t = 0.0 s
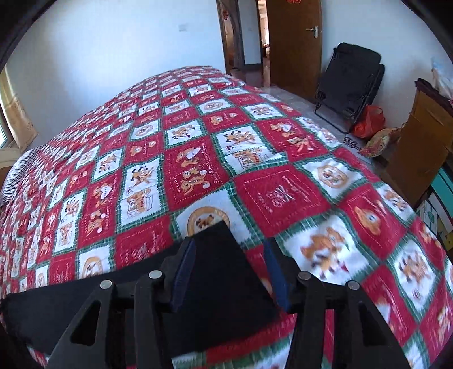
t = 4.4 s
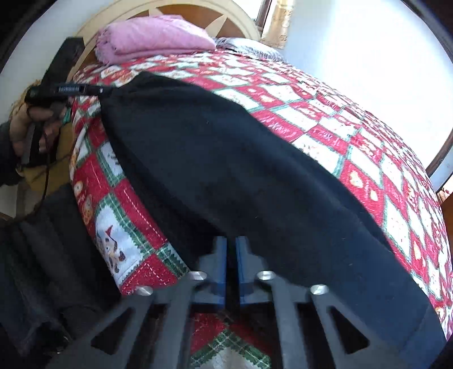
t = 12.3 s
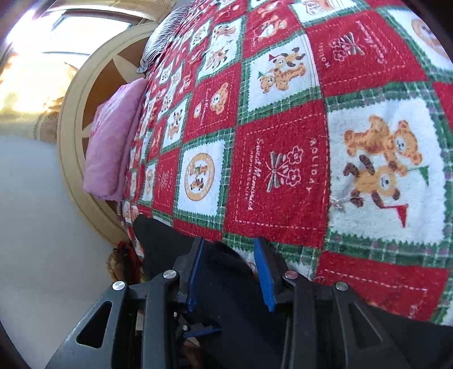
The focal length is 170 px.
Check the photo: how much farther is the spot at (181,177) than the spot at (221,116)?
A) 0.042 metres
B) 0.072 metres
A) 0.042 metres
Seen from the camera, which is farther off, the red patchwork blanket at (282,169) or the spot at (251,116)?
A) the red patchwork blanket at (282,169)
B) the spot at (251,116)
B) the spot at (251,116)
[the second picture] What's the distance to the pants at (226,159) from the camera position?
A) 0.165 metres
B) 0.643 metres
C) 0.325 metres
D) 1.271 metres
A) 0.165 metres
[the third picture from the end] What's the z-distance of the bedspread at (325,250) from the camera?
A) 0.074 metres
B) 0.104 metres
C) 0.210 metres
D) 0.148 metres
D) 0.148 metres
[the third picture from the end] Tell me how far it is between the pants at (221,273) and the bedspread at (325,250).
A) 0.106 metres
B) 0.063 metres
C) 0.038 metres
A) 0.106 metres
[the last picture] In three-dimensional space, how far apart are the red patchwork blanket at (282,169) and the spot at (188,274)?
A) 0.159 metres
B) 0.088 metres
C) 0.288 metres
B) 0.088 metres
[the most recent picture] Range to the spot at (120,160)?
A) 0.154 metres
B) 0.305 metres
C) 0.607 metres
C) 0.607 metres
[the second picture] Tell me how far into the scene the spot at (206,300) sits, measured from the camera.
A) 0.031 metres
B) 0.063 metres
B) 0.063 metres
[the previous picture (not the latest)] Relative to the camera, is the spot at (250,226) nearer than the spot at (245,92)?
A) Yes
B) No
A) Yes
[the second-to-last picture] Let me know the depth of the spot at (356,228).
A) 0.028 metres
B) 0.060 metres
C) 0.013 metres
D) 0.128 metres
D) 0.128 metres
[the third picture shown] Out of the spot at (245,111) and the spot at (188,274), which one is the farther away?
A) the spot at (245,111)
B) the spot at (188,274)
A) the spot at (245,111)
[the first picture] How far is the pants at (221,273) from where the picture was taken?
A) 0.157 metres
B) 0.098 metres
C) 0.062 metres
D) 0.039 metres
A) 0.157 metres
